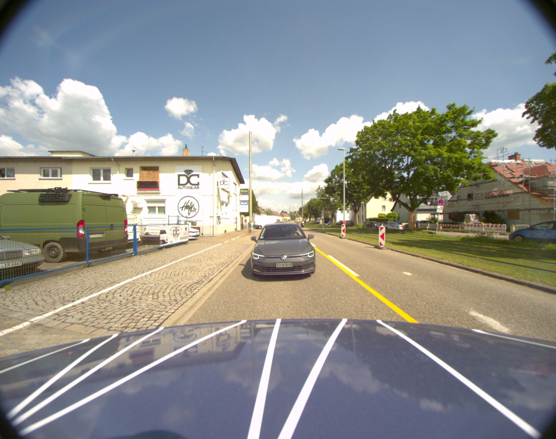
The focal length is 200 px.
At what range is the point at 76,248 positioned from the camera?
20.9 ft

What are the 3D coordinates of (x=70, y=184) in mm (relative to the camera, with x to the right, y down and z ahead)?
(-19207, -3434, 17930)

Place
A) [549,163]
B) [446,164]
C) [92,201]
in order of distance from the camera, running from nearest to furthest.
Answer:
[92,201] < [446,164] < [549,163]

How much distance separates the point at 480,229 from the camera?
73.3ft

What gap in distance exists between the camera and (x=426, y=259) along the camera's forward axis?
793cm

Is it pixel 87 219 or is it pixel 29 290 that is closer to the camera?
pixel 29 290

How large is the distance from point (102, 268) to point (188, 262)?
8.66 ft

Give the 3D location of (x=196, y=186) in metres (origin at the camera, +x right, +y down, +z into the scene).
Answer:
(-7.57, -3.18, 17.85)

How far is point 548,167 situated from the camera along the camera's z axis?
23.8m

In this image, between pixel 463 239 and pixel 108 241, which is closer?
pixel 108 241

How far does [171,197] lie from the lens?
17.9 m

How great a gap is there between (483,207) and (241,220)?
35.0m

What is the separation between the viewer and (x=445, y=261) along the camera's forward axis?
7297mm

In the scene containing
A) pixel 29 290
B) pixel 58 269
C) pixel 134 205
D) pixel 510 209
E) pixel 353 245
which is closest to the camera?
pixel 29 290

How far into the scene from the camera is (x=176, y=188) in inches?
703

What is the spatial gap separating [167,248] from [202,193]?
26.5ft

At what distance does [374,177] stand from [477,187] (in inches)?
739

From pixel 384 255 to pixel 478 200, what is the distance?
29623 mm

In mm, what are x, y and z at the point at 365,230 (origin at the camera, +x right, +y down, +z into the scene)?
(12952, 1341, 29403)

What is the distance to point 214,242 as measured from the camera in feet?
47.6

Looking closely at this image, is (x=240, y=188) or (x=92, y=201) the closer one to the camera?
(x=92, y=201)

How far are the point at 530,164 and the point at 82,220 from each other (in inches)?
1873

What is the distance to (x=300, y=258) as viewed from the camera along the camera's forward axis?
4.83m
